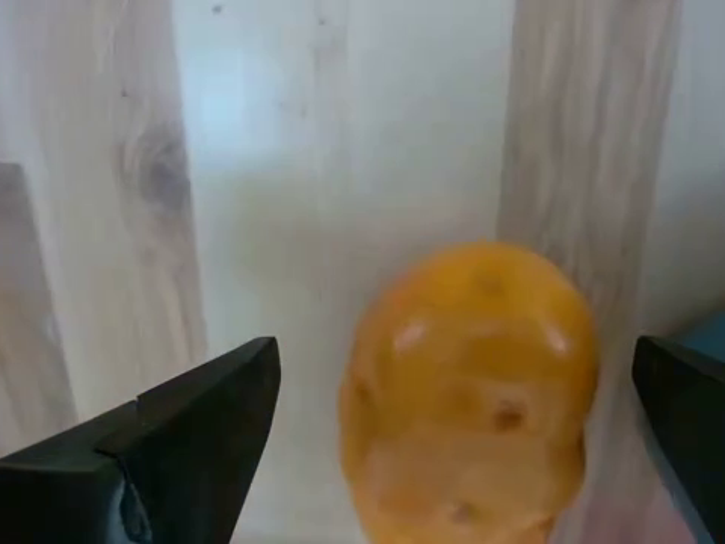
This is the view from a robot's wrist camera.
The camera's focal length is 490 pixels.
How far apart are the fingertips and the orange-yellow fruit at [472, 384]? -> 1.0 cm
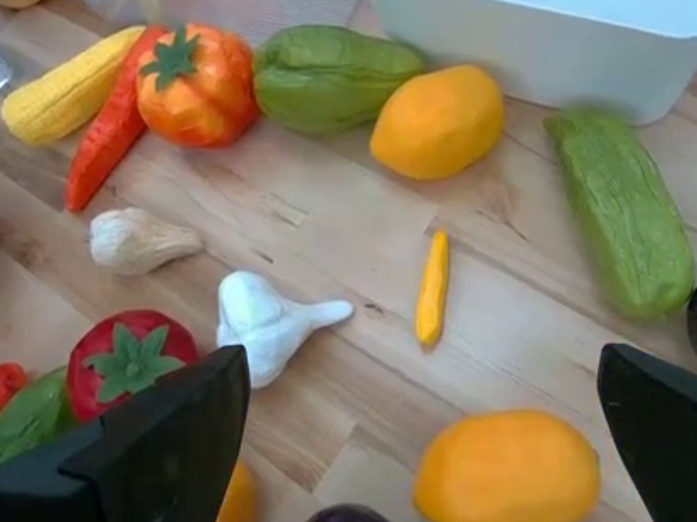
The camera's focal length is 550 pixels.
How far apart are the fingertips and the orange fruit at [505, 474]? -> 13.6 cm
